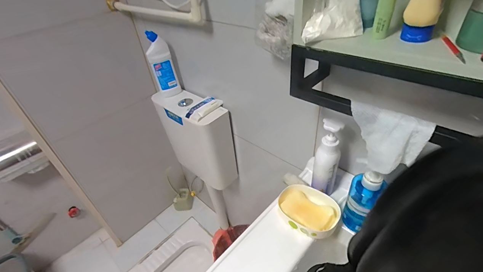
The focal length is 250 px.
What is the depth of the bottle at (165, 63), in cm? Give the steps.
Opposite edges: (150, 30), (171, 96)
Actual span: about 27.1 cm
Span in pixels = sqrt((171 - 150)^2 + (96 - 30)^2) = 69 px
Distance = focal length * actual span / span in pixels = 250 * 27.1 / 69 = 98.2 cm
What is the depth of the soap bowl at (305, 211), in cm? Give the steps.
Opposite edges: (279, 195), (336, 226)
Actual span: about 15.3 cm
Span in pixels = sqrt((336 - 279)^2 + (226 - 195)^2) = 65 px
Distance = focal length * actual span / span in pixels = 250 * 15.3 / 65 = 58.8 cm
